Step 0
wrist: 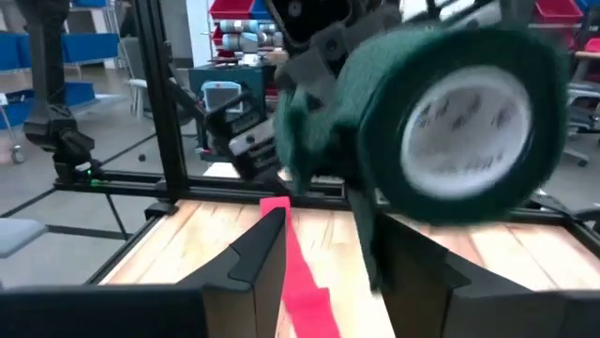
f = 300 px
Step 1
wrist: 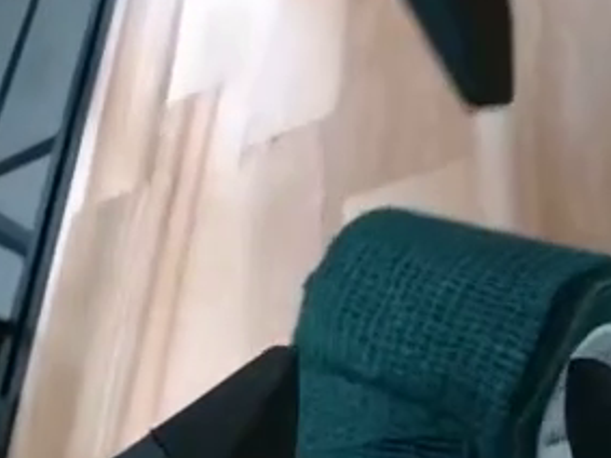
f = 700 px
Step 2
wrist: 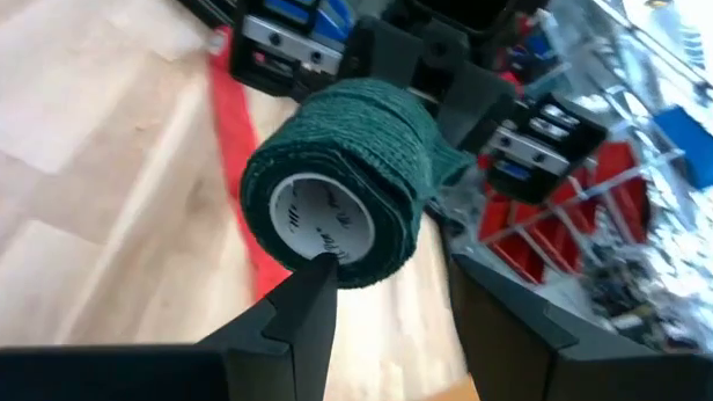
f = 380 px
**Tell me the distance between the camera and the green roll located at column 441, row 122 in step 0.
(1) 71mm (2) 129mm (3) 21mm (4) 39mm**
1

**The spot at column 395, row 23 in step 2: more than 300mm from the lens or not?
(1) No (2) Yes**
1

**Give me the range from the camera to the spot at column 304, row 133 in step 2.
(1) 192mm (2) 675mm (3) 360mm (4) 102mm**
4

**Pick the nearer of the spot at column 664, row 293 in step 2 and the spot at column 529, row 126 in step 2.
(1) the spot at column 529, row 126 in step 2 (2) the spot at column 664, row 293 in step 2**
1

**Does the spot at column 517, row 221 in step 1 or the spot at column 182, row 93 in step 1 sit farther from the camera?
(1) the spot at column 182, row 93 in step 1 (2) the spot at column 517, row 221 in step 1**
1

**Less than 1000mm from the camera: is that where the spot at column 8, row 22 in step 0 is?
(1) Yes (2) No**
2

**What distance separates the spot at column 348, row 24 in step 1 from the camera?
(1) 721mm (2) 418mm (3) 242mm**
3

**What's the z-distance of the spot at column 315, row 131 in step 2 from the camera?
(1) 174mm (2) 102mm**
2

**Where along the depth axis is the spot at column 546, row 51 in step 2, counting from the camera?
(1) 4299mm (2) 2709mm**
1

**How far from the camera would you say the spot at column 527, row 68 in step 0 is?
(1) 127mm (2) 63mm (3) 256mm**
2

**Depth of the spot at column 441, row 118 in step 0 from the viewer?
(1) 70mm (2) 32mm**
1

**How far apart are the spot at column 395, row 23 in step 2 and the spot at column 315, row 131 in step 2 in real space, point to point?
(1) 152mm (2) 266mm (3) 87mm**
3

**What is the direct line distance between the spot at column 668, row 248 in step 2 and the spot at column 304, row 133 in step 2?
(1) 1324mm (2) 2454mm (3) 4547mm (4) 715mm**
3

